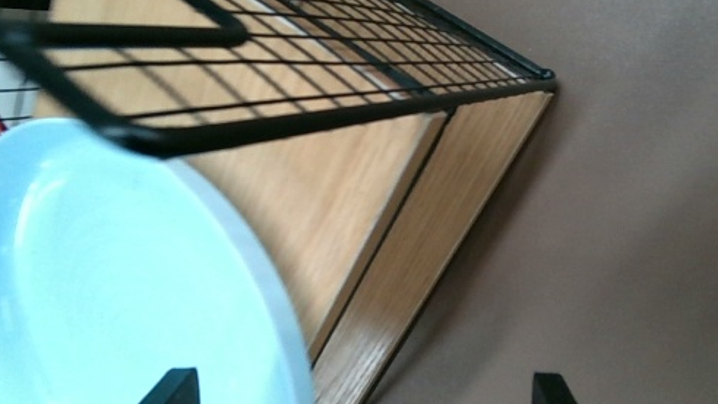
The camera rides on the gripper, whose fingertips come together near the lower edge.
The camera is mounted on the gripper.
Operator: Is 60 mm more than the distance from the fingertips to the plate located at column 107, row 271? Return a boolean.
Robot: false
